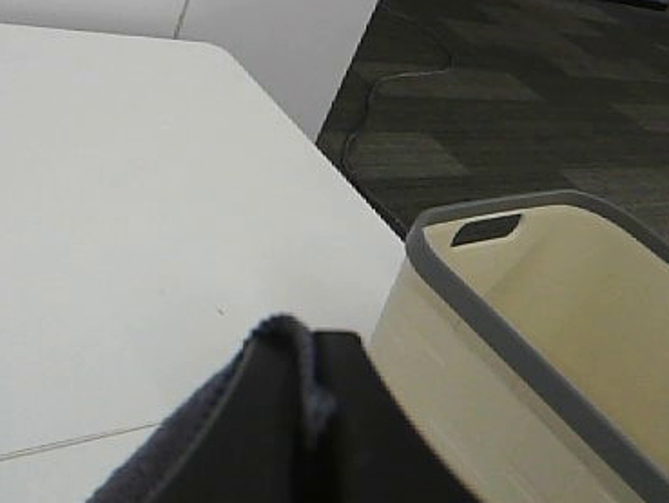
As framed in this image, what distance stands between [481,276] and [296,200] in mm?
327

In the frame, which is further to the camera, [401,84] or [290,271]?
[401,84]

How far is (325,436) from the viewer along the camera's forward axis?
0.095 metres

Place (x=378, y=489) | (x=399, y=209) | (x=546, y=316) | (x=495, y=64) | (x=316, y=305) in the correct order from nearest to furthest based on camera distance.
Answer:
(x=378, y=489) → (x=546, y=316) → (x=316, y=305) → (x=399, y=209) → (x=495, y=64)

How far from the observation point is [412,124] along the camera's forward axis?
3047 mm

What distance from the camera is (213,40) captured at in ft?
4.151

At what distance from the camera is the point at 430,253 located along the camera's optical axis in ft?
1.803

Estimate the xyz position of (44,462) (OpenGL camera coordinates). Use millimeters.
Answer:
(-186, -133, -584)

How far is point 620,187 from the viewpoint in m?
3.234

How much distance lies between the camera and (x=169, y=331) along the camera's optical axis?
72.3cm

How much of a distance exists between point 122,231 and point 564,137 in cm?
286.5

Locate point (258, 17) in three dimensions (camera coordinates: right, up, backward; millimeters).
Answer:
(-112, 344, -1287)

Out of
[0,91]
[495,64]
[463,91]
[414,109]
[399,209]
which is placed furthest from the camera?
[495,64]

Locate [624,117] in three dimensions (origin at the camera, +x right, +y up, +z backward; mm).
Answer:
(1241, 577, -3860)

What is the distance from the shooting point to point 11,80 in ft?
3.061

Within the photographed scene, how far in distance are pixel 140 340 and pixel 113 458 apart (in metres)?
0.117

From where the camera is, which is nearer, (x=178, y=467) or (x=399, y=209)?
(x=178, y=467)

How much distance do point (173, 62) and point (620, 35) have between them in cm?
431.5

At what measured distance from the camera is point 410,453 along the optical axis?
3.52 inches

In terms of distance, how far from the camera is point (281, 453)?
0.090 m

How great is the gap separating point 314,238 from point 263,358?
0.809 metres

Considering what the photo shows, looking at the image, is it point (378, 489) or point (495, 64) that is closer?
point (378, 489)

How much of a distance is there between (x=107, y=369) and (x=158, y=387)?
0.040 metres
